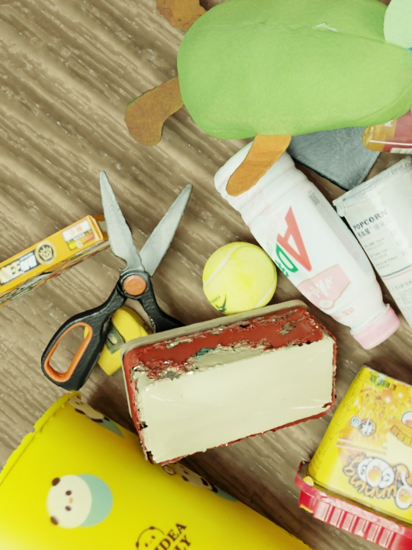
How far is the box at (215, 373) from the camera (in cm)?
56.8
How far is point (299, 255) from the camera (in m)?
0.561
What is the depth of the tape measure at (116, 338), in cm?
66.0
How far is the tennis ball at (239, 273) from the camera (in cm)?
61.1
